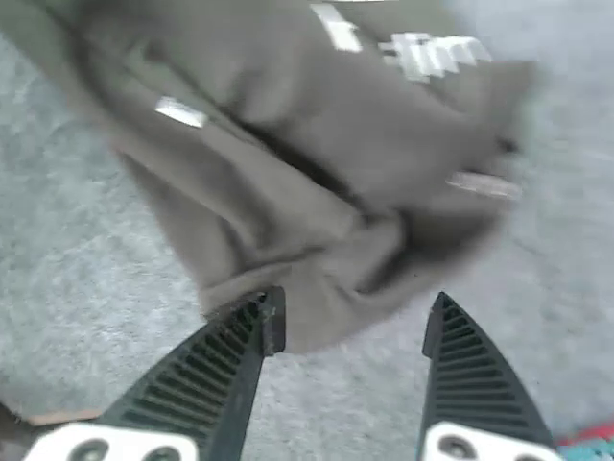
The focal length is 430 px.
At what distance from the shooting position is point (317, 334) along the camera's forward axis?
0.24 metres

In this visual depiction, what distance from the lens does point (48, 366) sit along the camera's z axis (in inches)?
9.68

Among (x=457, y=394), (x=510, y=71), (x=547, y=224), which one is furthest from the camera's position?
(x=547, y=224)

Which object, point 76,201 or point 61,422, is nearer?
point 76,201

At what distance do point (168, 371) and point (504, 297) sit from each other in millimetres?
205

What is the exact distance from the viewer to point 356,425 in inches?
10.68

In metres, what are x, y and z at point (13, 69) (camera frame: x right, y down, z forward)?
(-0.135, -0.072, 0.192)

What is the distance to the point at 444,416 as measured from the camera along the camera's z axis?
8.2 cm

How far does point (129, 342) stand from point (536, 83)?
25.0 centimetres

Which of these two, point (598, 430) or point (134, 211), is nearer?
point (134, 211)

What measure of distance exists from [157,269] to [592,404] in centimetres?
27.8

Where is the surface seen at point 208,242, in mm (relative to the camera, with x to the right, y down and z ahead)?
(-54, 6, 216)

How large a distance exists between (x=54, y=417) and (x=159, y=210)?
0.15 m

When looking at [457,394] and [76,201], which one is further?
[76,201]

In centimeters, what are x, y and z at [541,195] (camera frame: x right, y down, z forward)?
(11.7, -1.8, 22.6)

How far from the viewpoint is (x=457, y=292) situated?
243 millimetres

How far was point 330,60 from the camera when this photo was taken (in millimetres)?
174

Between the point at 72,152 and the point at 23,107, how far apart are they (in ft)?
0.09

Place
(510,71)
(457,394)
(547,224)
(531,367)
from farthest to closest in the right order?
(531,367) > (547,224) > (510,71) > (457,394)

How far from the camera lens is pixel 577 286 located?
24.5 cm

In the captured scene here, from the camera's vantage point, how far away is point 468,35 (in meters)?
0.20

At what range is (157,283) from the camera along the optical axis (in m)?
0.23

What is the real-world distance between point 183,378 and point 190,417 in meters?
0.01
